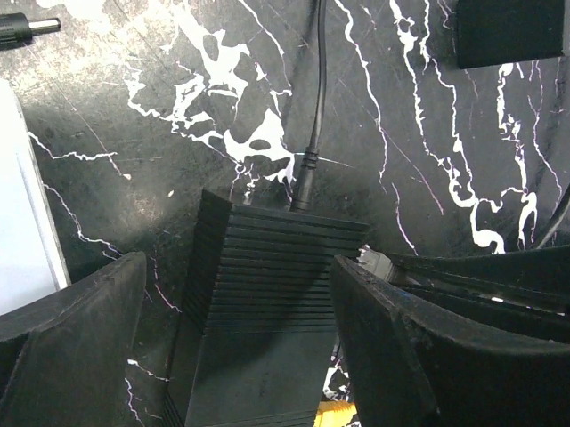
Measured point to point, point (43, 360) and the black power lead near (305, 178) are 12.1 cm apart.
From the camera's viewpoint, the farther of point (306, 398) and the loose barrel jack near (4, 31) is point (306, 398).
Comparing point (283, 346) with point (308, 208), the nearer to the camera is point (283, 346).
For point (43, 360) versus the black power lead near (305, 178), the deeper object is the black power lead near (305, 178).
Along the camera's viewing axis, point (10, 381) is 5.8 cm out.
